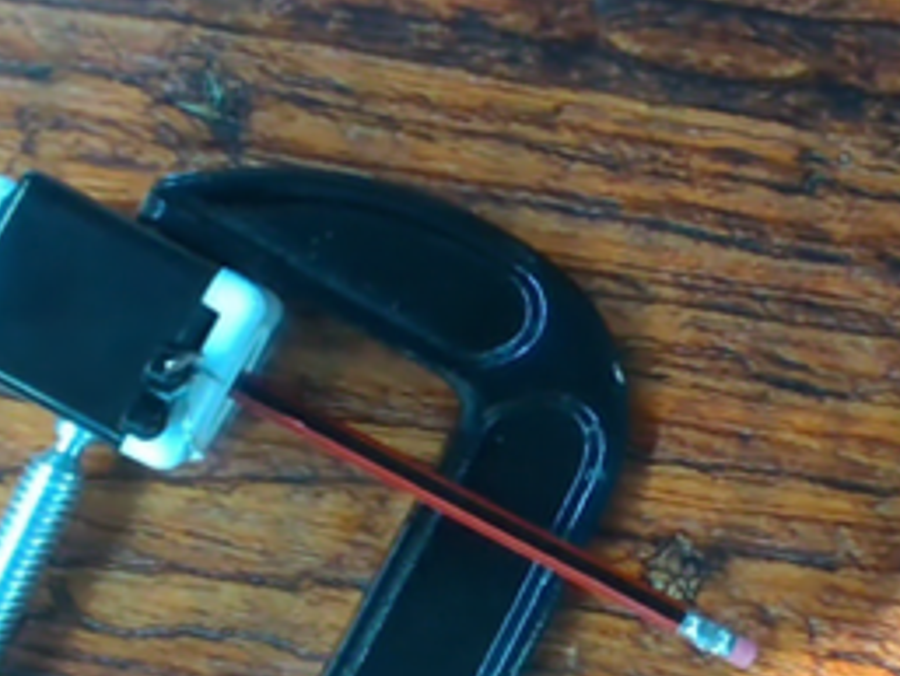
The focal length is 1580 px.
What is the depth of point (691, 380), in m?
0.424
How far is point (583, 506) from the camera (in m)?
0.412
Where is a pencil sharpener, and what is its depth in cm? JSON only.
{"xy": [99, 316], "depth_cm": 33.2}
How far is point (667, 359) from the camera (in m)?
0.423
